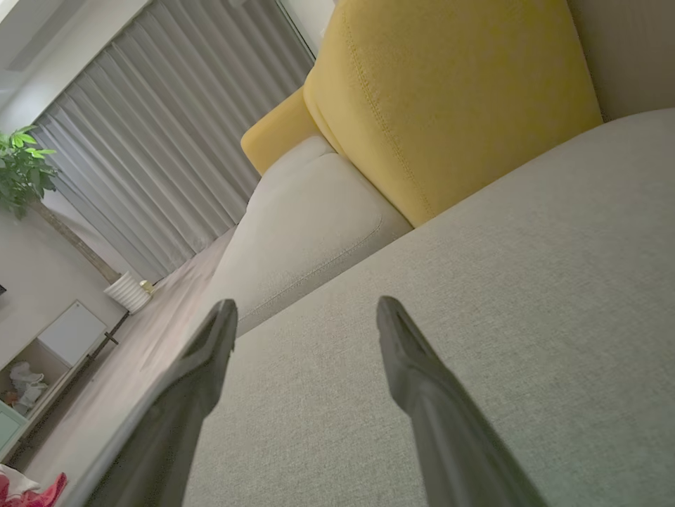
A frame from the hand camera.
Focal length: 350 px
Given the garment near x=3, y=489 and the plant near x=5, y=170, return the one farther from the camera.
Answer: That's the plant.
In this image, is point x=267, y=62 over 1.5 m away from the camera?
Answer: yes
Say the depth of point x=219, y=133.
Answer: Roughly 3.60 m.
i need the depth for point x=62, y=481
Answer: 0.43 m from the camera.
